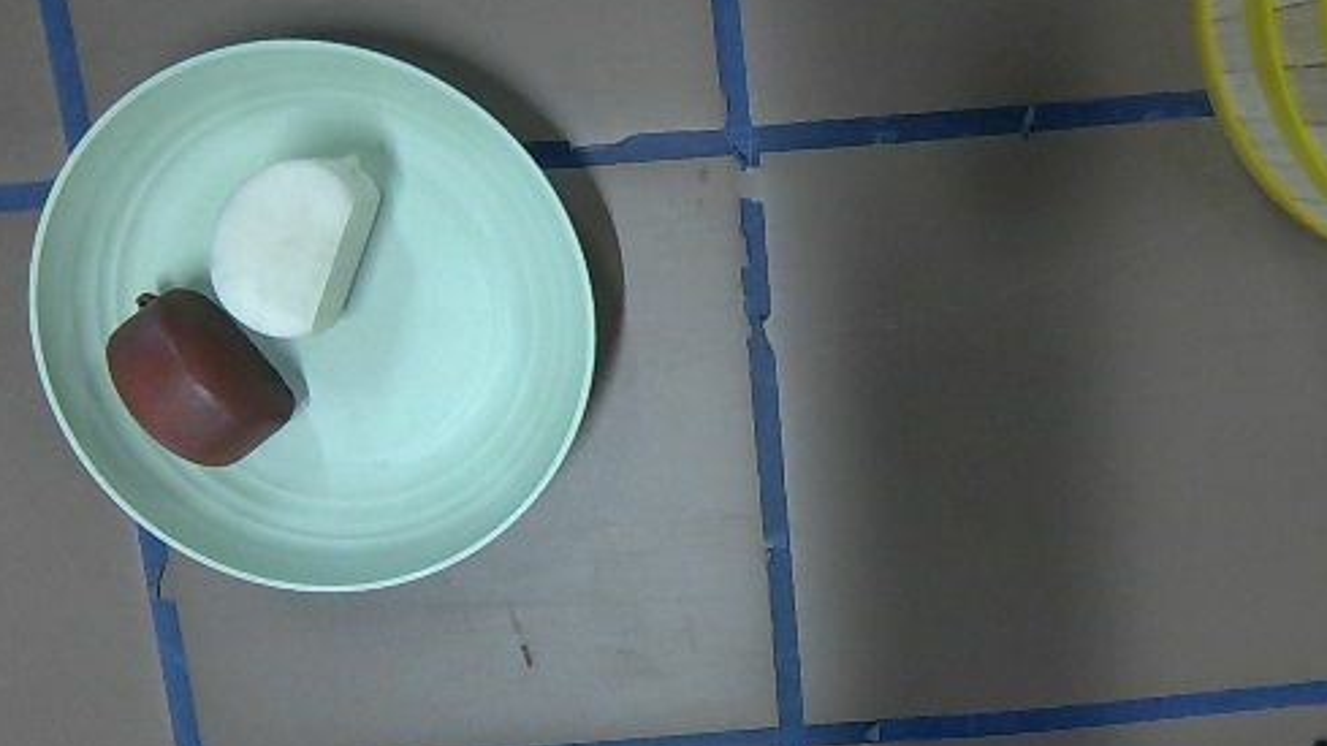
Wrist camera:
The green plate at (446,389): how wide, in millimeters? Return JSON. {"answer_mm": 197}
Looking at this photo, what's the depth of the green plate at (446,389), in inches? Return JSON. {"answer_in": 18.8}
